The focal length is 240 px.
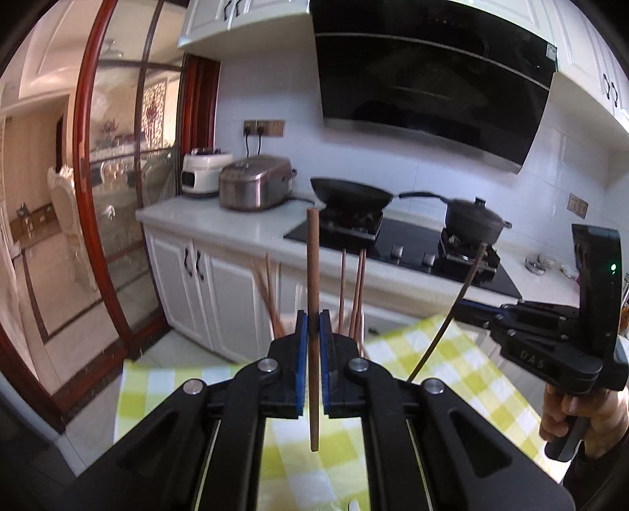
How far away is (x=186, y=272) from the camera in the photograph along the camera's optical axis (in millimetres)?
928

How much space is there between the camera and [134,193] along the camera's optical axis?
994 mm

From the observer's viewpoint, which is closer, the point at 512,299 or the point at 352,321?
the point at 352,321

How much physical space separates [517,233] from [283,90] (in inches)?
54.93

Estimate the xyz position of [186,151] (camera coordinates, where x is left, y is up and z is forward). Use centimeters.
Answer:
(76.0, 64.1, 119.9)

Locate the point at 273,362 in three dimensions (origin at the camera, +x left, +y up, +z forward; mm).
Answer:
(15, -37, 80)

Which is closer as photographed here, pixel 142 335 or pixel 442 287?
pixel 442 287

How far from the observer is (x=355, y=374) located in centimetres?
7.4

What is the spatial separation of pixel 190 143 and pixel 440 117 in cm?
132.3

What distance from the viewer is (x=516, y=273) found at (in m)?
0.693

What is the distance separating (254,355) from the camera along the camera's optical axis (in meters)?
1.003

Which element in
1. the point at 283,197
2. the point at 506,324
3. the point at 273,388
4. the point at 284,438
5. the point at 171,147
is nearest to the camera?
the point at 273,388

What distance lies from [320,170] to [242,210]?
44.5 cm

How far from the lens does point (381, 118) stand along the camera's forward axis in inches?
32.72

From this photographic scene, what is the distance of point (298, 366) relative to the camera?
8.1 centimetres

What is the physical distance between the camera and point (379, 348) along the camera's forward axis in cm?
49.4

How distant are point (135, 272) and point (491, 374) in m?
1.637

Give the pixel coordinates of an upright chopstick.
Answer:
(313, 275)
